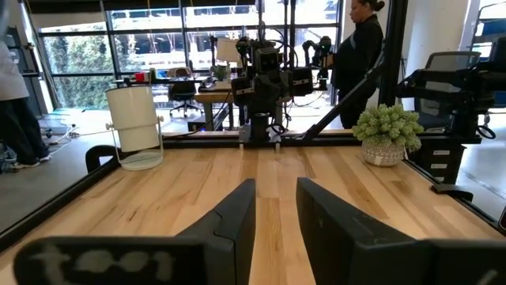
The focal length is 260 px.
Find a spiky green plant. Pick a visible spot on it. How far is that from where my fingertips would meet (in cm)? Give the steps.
Where the fingertips would meet: pixel (278, 190), depth ≈ 11.0 cm
Spiky green plant: pixel (387, 127), depth ≈ 56.1 cm
Forward = object depth - fingertip depth = 56.1 - 11.0 = 45.1 cm
Right of the fingertips ≈ 28.3 cm
Down from the fingertips ≈ -5.9 cm
Total distance = √(forward² + right² + down²) = √(45.1² + 28.3² + (-5.9)²) = 53.6 cm
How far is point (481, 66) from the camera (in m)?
0.755
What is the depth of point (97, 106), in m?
4.434
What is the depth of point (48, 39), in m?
4.162
